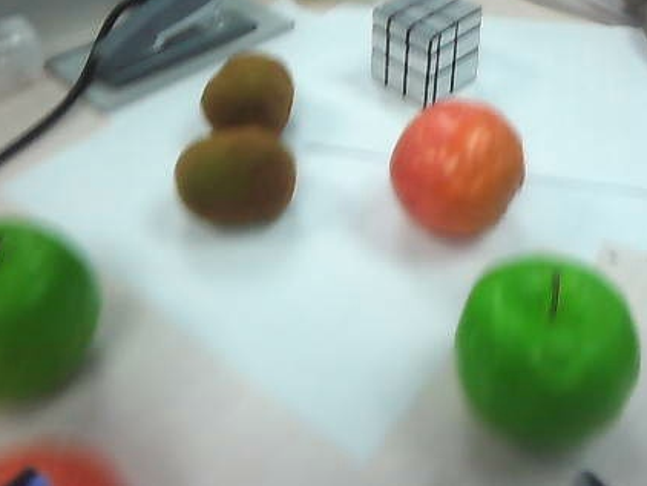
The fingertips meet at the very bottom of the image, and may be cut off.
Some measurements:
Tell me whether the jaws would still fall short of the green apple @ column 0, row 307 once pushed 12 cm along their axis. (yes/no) yes
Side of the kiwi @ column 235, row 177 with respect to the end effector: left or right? left
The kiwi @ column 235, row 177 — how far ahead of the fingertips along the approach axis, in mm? 285 mm
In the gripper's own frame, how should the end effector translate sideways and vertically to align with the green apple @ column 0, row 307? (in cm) left 14.8 cm and down 10.1 cm
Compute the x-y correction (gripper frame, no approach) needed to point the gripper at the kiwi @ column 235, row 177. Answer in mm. left 71 mm and down 98 mm
